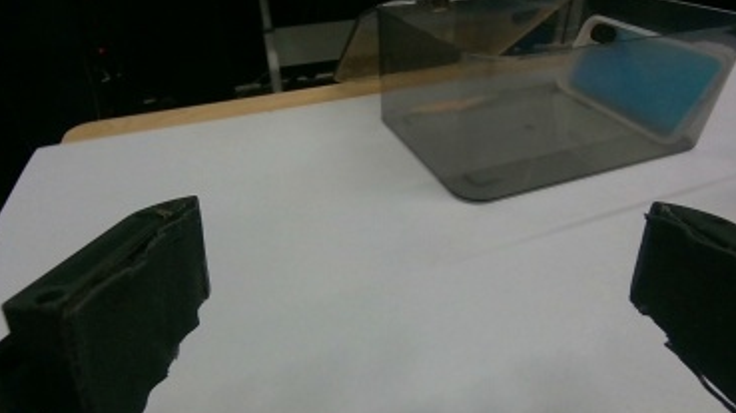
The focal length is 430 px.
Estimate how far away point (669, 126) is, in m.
0.315
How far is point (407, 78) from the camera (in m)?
0.317
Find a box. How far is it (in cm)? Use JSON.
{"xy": [557, 90], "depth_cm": 25.4}
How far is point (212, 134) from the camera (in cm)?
38.0
